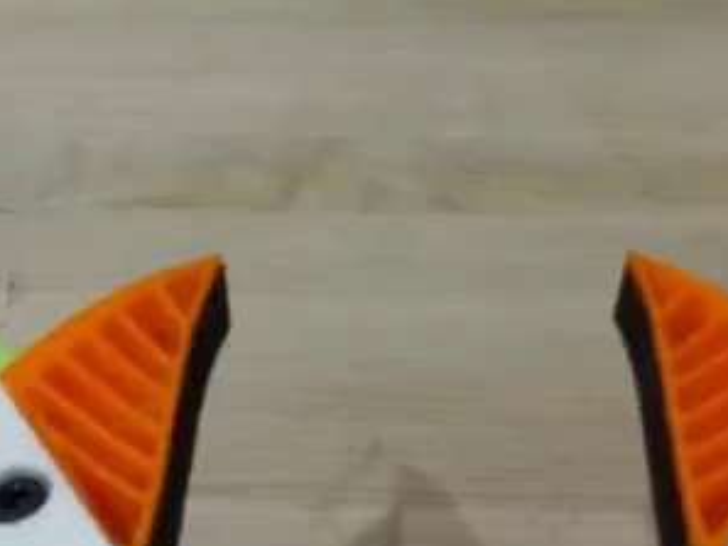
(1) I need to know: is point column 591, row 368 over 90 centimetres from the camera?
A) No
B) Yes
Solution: A
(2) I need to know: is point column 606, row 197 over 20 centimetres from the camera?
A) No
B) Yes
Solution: B
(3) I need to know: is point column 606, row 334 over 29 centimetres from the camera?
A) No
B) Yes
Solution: B
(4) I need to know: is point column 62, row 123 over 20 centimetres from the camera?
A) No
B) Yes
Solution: B
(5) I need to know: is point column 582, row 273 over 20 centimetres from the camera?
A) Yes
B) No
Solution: A
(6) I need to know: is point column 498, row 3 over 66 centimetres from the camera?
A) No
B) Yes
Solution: A
